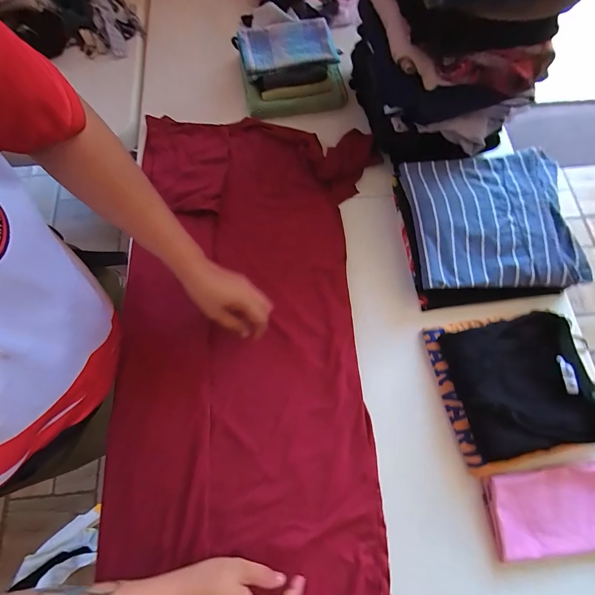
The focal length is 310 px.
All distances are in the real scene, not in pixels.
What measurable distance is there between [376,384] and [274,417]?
0.188m

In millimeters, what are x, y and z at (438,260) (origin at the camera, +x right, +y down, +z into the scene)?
(214, -57, 467)

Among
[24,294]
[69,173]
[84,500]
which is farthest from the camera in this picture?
[84,500]

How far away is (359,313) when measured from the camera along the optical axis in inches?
23.11

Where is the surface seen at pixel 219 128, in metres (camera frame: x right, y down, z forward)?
(-0.158, -0.341, 0.621)

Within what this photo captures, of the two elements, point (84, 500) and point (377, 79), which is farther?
point (84, 500)

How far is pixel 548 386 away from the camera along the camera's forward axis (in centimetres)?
43.9

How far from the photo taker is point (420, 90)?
0.463m

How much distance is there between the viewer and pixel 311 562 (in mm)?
401

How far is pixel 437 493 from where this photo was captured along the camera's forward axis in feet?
1.503

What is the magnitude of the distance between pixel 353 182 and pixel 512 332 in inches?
14.62

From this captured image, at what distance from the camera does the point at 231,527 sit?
417 mm

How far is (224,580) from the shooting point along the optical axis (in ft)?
1.099

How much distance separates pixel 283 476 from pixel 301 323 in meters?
0.222

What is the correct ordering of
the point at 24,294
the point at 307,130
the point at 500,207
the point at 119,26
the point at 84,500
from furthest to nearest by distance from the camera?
the point at 84,500 > the point at 119,26 > the point at 307,130 > the point at 500,207 > the point at 24,294

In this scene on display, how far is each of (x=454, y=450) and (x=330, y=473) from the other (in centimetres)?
18.7

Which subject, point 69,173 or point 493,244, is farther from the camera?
point 493,244

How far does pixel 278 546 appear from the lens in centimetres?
40.6

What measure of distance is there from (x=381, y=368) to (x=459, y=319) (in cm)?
15.0

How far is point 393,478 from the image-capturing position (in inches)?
19.39

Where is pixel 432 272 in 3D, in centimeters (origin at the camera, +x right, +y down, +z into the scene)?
(20.9, -3.9, 47.6)
